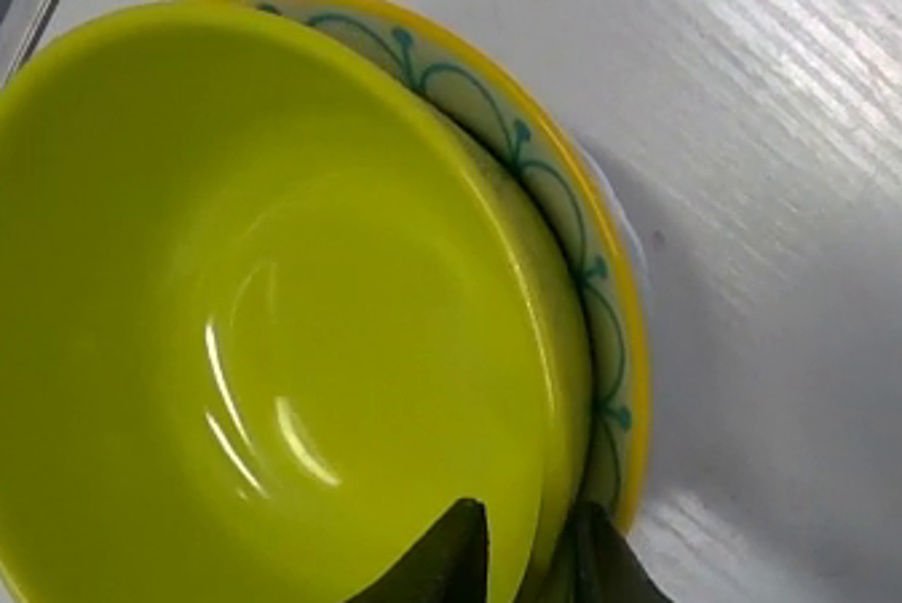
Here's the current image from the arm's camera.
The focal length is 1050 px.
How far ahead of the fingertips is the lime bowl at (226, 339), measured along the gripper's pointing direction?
4.9cm
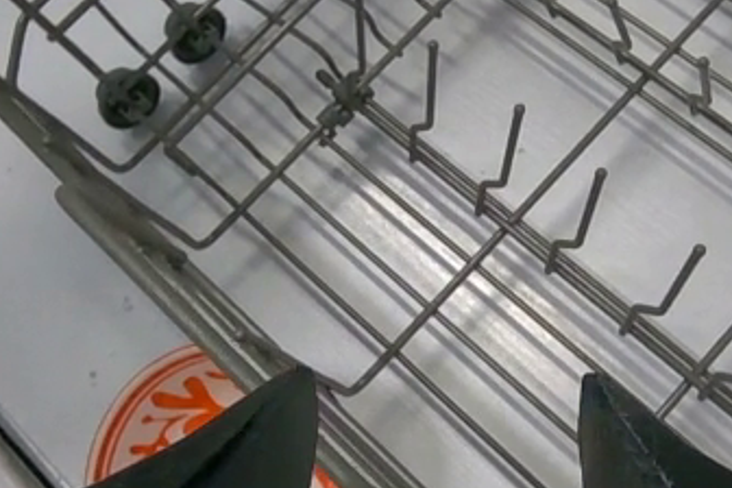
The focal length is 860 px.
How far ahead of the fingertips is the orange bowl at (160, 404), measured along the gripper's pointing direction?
11.6cm
